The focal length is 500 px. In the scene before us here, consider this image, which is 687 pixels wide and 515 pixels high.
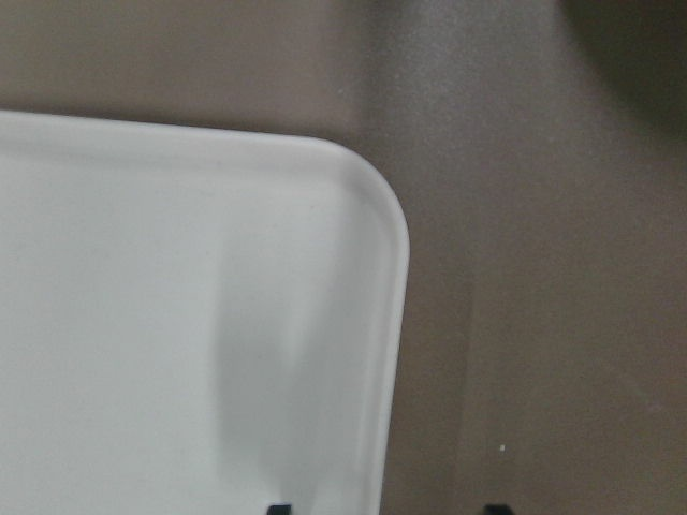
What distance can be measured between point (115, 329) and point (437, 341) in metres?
0.108

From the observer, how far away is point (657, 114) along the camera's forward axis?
0.154 meters

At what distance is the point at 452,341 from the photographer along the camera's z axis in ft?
0.515

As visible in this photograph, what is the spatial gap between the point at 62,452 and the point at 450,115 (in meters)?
0.172

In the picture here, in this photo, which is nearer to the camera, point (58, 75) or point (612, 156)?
point (612, 156)

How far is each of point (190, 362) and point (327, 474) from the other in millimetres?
58

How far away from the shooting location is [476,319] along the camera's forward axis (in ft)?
0.514

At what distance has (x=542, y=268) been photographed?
0.509 ft

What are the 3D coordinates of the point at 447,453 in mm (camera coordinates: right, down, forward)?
(32, 62, 155)

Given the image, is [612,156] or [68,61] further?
[68,61]

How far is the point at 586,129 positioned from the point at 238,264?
0.120 meters

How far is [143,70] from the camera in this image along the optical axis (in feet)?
0.568

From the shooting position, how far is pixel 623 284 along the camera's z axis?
0.152 m

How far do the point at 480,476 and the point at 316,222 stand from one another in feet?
0.312

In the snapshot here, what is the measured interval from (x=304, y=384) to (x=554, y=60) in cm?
13.1

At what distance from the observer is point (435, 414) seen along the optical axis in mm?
156

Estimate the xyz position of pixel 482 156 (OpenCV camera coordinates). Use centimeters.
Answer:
(4.4, -3.2, 15.9)

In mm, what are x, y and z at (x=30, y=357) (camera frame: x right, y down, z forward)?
(-109, 35, 171)

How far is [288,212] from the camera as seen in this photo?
0.165 meters

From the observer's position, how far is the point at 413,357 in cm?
15.8
